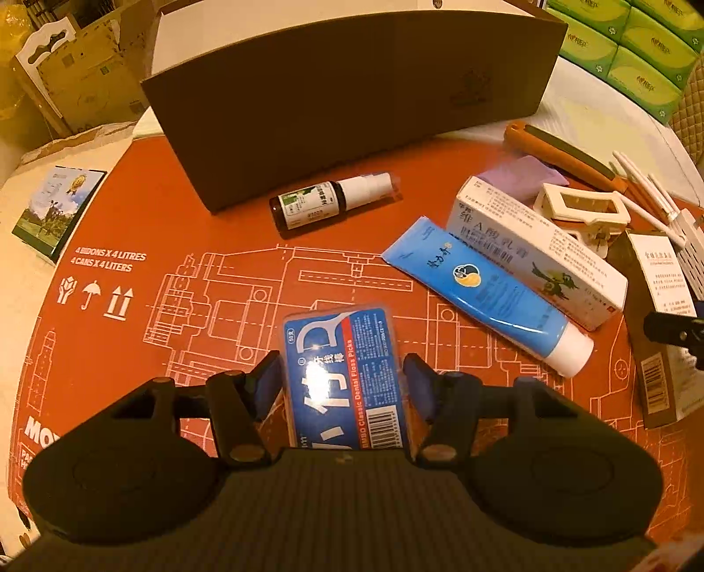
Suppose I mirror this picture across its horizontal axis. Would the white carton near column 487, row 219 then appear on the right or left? right
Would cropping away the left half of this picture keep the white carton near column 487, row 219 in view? yes
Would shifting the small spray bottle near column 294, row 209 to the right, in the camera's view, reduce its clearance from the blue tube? yes
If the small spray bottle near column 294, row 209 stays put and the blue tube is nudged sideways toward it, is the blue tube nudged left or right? left
